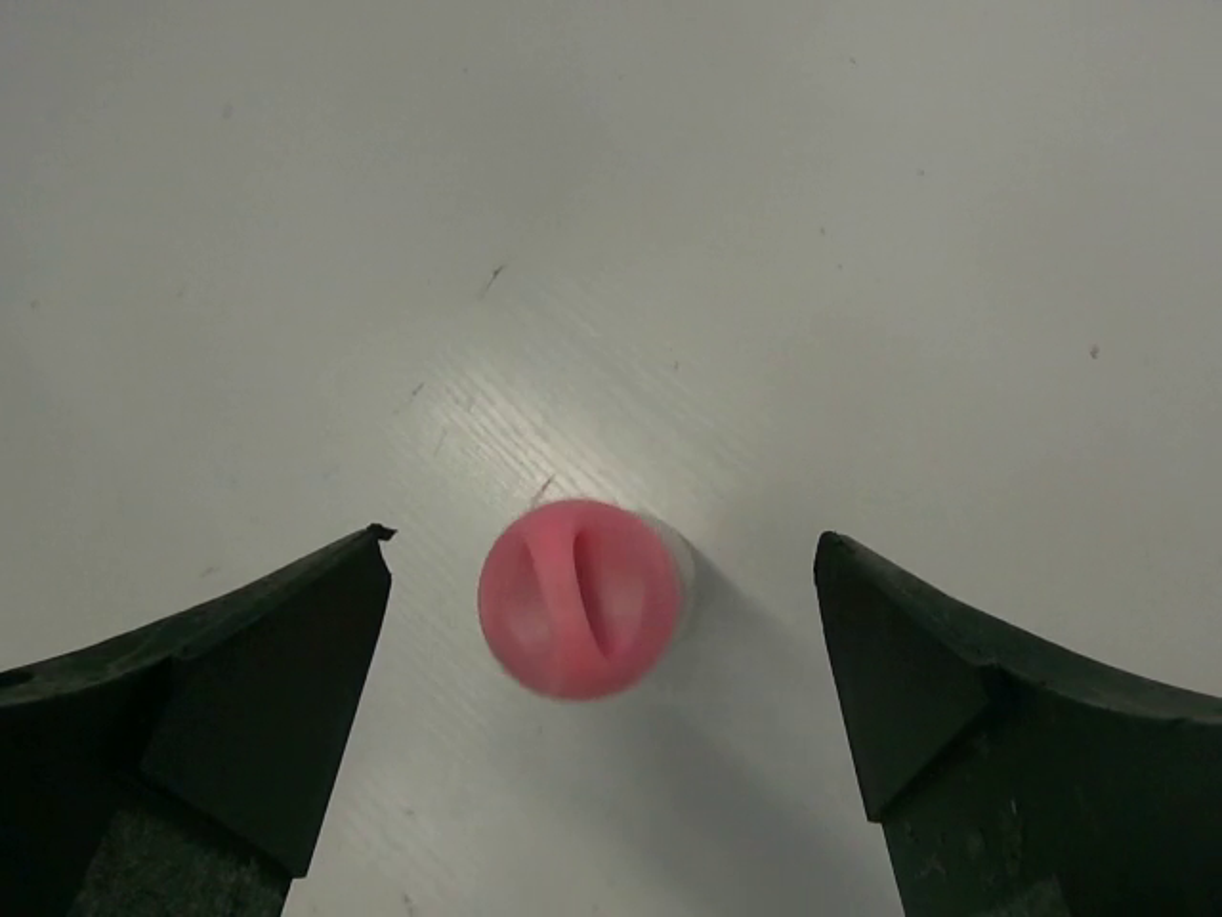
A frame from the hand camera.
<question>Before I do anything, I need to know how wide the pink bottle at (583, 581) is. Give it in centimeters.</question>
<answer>4 centimeters</answer>
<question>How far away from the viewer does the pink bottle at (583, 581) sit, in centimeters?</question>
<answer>14 centimeters</answer>
